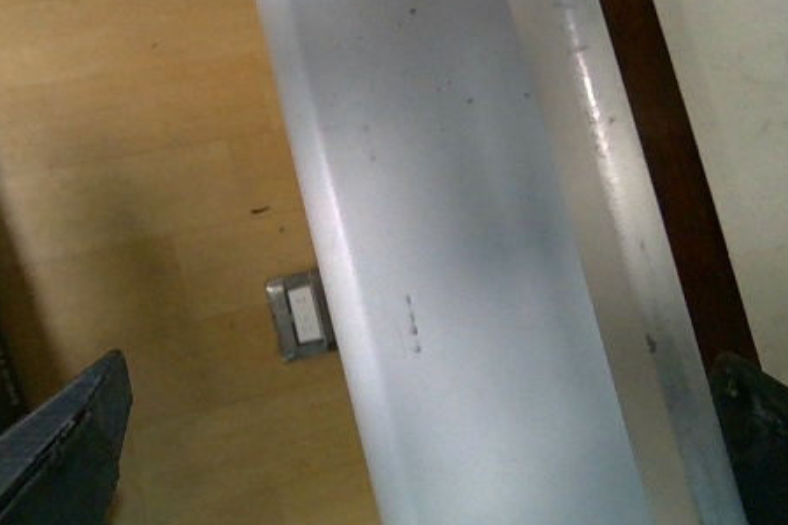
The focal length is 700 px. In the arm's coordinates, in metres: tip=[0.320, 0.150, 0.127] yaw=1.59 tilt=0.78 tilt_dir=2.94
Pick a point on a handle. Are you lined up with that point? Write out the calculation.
Handle: at (574, 48)
Going straight down, the gripper lands at: (276, 374)
Error right in the image: about 0.021 m
Error up in the image: about 0.046 m
Image right, in the arm's axes = (cos(yaw), sin(yaw)) = (cos(1.59), sin(1.59)) = (-0.019, 1.000)
Image up, in the arm's axes = (-sin(yaw), cos(yaw)) = (-1.000, -0.019)
Move = error right * image right + error up * image up = 0.021 * (-0.019, 1.000) + 0.046 * (-1.000, -0.019) = (-0.046, 0.020) m
Target = tip + move = (0.320, 0.150) + (-0.046, 0.020) = (0.274, 0.170) m
Distance to move = sqrt((-0.046)^2 + 0.020^2) = 0.050 m
Lined up (within 0.02 m)? 0.050 >= 0.02, so no
